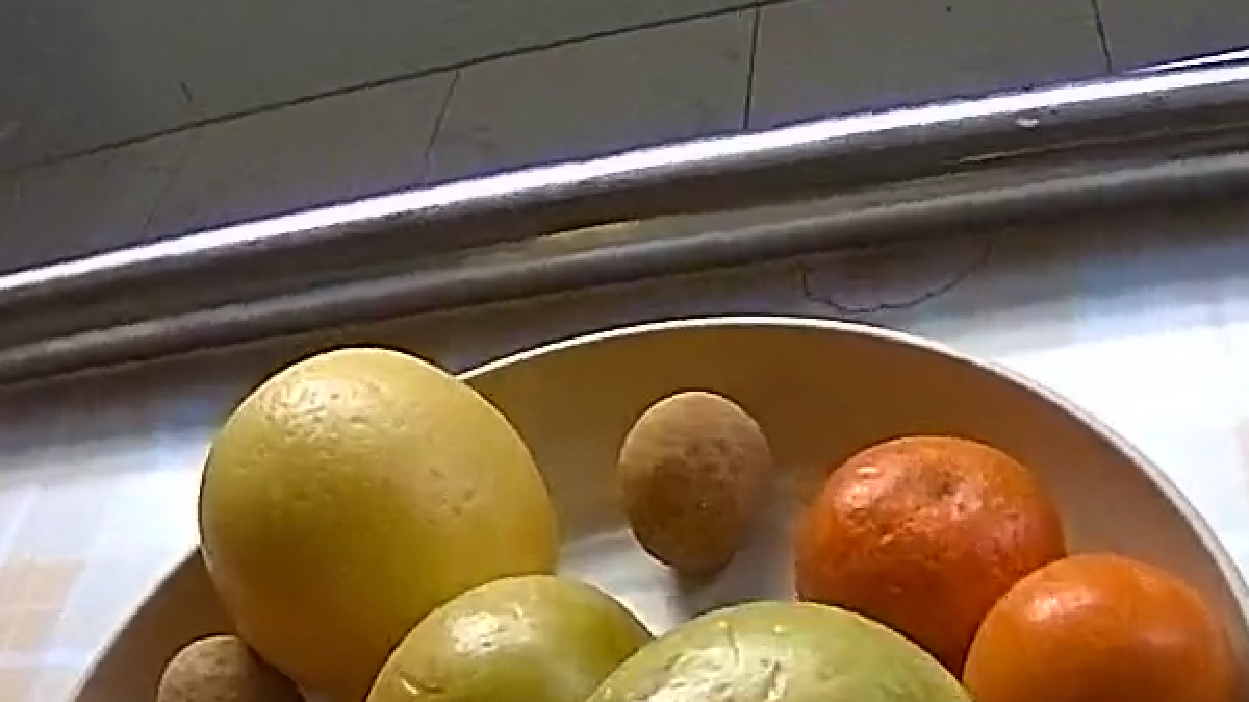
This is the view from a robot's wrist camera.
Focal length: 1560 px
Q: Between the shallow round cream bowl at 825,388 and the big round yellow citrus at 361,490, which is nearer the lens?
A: Between the shallow round cream bowl at 825,388 and the big round yellow citrus at 361,490, the nearer to the camera turns out to be the big round yellow citrus.
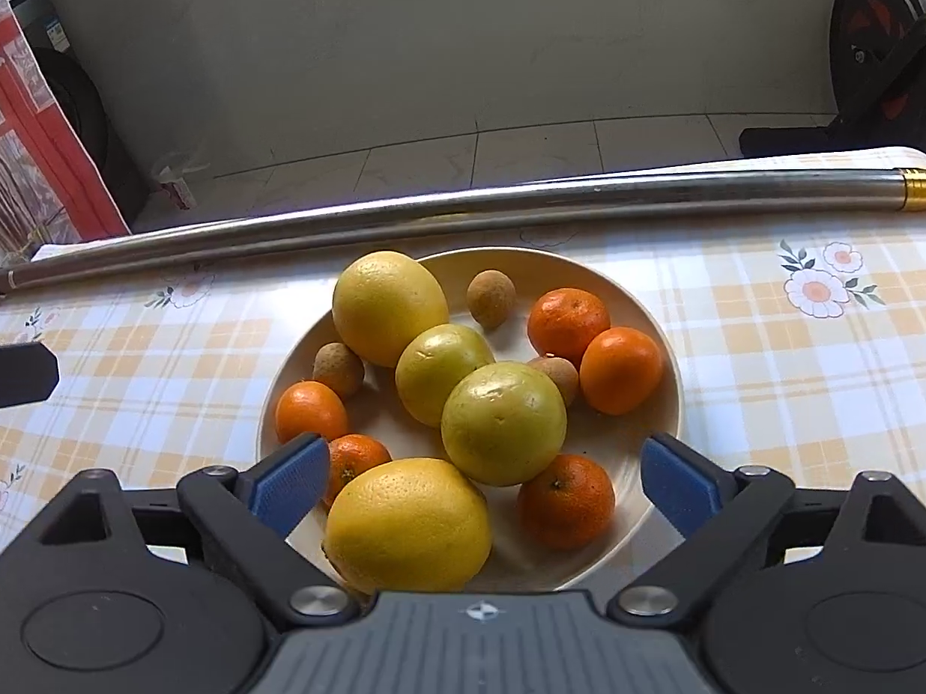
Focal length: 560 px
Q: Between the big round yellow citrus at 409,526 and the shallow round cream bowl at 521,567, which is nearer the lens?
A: Between the big round yellow citrus at 409,526 and the shallow round cream bowl at 521,567, the nearer to the camera turns out to be the big round yellow citrus.
